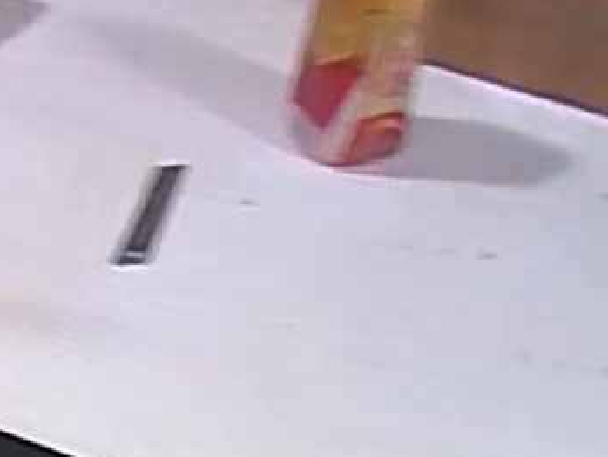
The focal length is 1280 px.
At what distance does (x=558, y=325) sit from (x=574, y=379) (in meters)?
0.038

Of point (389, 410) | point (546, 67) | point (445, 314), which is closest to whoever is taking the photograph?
point (389, 410)

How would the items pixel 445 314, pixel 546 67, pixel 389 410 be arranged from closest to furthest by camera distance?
pixel 389 410, pixel 445 314, pixel 546 67

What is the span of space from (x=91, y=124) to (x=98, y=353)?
19.5 cm

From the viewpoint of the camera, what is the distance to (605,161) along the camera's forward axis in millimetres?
786

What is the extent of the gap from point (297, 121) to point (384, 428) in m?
0.220

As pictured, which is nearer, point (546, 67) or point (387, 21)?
point (387, 21)

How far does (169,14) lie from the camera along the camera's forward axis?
871 millimetres

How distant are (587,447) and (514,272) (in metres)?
0.122

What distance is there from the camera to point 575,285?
0.714 metres

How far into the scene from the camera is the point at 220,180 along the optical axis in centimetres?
73.8

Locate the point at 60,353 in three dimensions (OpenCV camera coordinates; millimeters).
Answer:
(-116, 59, 600)

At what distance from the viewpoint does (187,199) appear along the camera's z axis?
722mm

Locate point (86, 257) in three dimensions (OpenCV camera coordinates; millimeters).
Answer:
(-114, 15, 662)

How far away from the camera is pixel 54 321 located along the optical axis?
2.035 ft

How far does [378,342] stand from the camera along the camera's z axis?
65.6cm

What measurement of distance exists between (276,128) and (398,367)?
186 millimetres

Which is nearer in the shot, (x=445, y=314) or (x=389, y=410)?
(x=389, y=410)

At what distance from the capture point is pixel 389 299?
683 millimetres

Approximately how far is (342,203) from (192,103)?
11.1cm

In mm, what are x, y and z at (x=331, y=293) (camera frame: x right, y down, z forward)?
(14, 34, 681)

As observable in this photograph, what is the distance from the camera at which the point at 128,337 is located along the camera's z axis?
2.026ft
